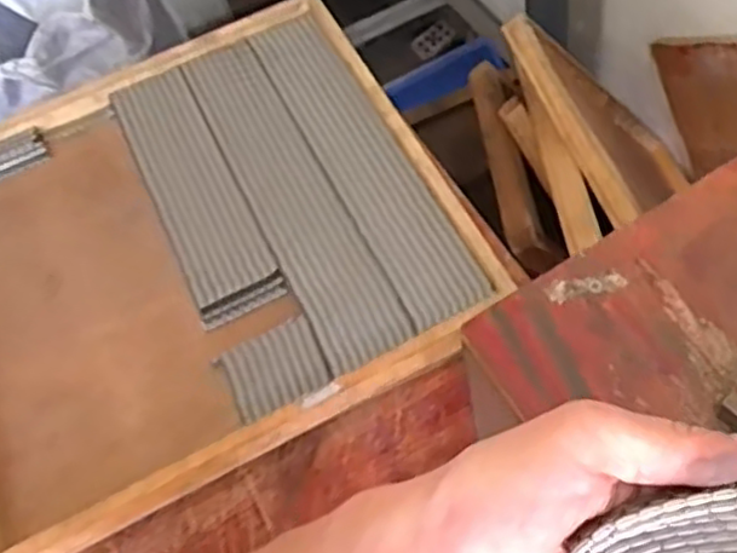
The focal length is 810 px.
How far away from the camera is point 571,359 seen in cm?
38.2

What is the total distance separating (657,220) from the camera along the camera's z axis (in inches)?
16.60

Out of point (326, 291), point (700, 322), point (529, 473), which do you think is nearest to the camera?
point (529, 473)

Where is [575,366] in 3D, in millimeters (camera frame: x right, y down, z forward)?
(100, 43, 379)

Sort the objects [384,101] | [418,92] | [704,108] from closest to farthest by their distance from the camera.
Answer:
1. [384,101]
2. [704,108]
3. [418,92]

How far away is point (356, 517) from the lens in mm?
255

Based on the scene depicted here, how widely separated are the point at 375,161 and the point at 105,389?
0.905 ft

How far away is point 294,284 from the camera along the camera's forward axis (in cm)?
64.7

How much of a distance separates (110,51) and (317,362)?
659 millimetres

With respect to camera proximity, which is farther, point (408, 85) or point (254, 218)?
point (408, 85)

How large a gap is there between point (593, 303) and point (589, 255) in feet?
0.099

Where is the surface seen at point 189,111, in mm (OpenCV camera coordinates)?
(-157, -147, 773)

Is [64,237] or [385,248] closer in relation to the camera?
[385,248]

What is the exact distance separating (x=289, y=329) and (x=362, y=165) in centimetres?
16.5

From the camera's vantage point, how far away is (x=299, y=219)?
0.682 m

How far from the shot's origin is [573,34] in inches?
42.89

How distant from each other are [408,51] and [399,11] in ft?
0.483

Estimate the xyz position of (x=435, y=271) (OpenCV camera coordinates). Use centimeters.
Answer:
(5.2, -0.4, 62.5)

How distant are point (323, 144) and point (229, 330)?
0.614ft

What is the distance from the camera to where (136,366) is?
0.645 meters

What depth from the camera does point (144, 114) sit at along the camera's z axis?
0.782 m

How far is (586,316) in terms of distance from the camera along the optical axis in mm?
396
